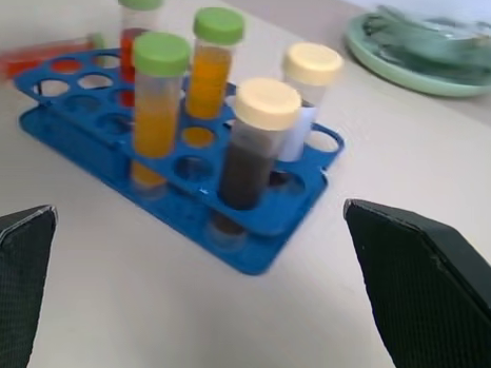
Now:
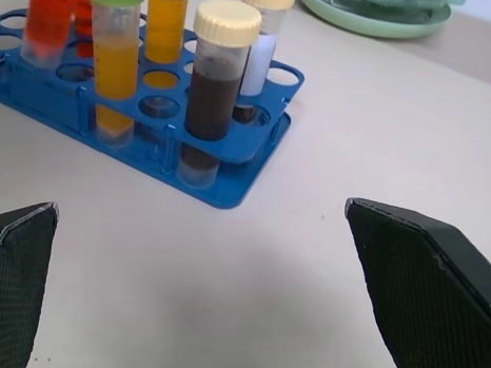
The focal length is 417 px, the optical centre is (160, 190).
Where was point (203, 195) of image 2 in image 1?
[229, 259]
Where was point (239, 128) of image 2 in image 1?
[271, 197]
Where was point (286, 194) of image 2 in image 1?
[314, 265]
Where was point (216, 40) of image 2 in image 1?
[252, 122]
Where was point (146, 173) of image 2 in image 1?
[175, 230]
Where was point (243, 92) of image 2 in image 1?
[281, 159]
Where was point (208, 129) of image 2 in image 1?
[238, 199]
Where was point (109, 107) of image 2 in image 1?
[143, 163]
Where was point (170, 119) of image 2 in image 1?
[202, 183]
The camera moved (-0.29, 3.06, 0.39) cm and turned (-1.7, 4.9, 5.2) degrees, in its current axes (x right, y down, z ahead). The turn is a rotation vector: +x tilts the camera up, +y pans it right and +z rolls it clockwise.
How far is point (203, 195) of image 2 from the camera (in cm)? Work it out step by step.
Same point in image 1: (229, 259)
Lens distortion: small
Without the rotation = (229, 259) rotated by (1.7, -4.9, -5.2) degrees = (198, 241)
Parallax in y = 241 - 195 = 46 px
Pixels from centre = 241 - 190 = 51 px
Depth = (focal length · move down - pixels from centre · move ahead) / parallax = (417 · 3.06 - 51 · 0.39) / 46 = (1276.02 - 19.89) / 46 = 1256.13 / 46 = 27.3 cm
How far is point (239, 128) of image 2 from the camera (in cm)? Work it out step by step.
Same point in image 1: (271, 197)
Lens distortion: small
Without the rotation = (271, 197) rotated by (1.7, -4.9, -5.2) degrees = (233, 176)
Parallax in y = 176 - 128 = 48 px
Pixels from centre = 176 - 190 = -14 px
Depth = (focal length · move down - pixels from centre · move ahead) / parallax = (417 · 3.06 - (-14) · 0.39) / 48 = (1276.02 - (-5.46)) / 48 = 1281.48 / 48 = 26.7 cm
